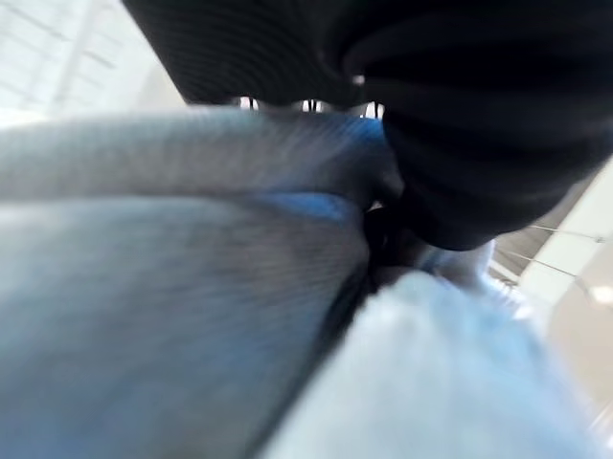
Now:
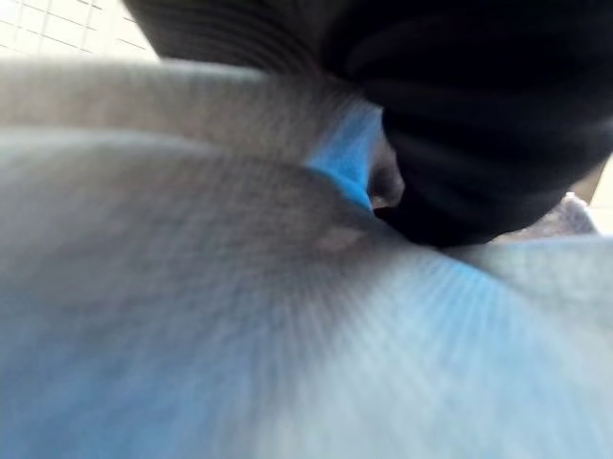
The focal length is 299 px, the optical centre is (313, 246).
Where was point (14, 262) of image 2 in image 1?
out of view
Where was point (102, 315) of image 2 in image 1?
out of view
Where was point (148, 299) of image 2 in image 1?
out of view
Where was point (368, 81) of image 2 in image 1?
on the gripper
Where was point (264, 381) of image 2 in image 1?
out of view
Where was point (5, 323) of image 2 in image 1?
out of view
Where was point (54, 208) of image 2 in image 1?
out of view
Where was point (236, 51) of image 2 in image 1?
on the gripper
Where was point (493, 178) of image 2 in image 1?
on the gripper
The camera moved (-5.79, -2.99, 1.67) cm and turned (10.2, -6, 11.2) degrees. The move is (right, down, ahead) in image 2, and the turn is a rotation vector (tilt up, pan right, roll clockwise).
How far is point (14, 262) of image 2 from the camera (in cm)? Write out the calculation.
In image 1: out of view, so can't triangulate
Depth ~ 4.5 cm
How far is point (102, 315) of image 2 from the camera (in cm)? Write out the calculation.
In image 1: out of view, so can't triangulate
Depth ~ 4.5 cm
